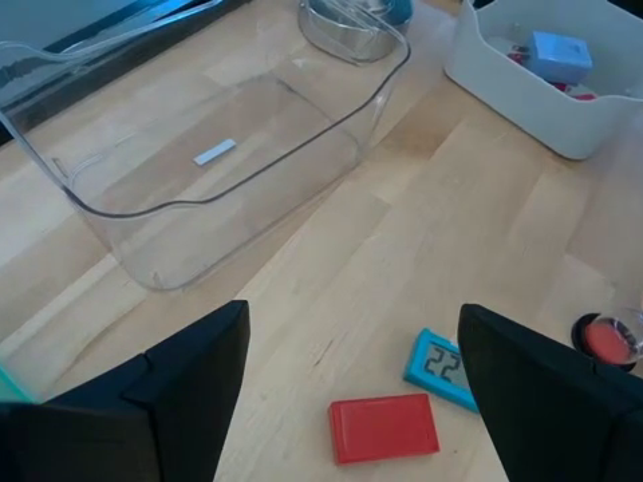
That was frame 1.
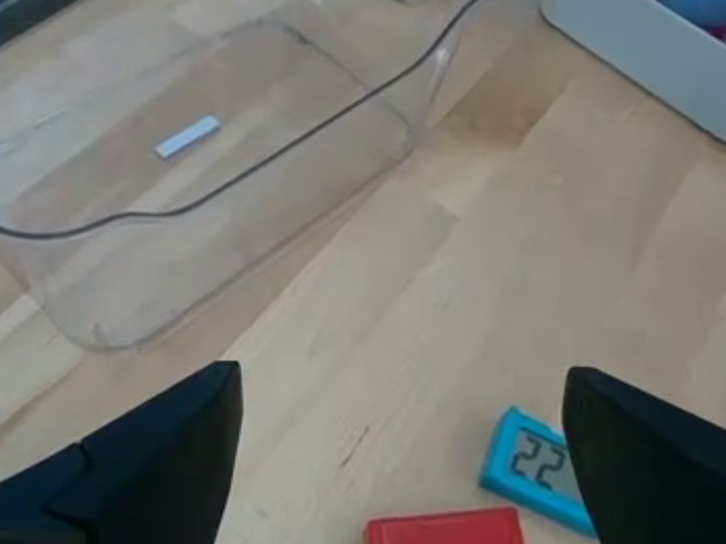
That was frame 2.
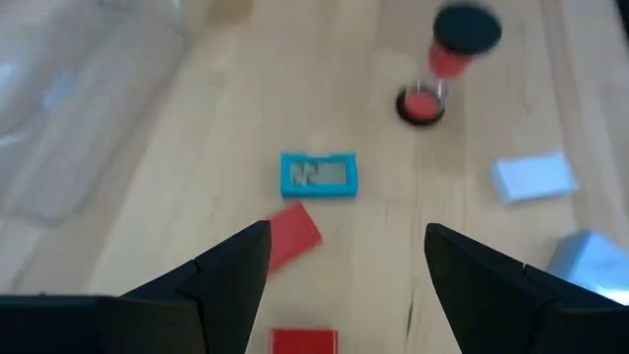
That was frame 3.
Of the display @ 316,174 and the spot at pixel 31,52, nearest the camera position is the display @ 316,174.
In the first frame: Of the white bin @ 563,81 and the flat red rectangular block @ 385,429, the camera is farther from the white bin.
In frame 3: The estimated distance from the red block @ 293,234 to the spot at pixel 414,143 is 14.1 cm.
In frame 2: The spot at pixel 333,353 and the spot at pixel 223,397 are 22.6 cm apart.
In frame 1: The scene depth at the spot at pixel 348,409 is 26.1 cm.
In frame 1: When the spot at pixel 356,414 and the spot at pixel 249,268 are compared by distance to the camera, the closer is the spot at pixel 356,414.
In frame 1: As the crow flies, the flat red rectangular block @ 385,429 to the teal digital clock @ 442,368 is 5.9 cm.
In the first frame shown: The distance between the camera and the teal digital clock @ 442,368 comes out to 28.8 cm.
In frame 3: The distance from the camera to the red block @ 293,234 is 23.8 cm.
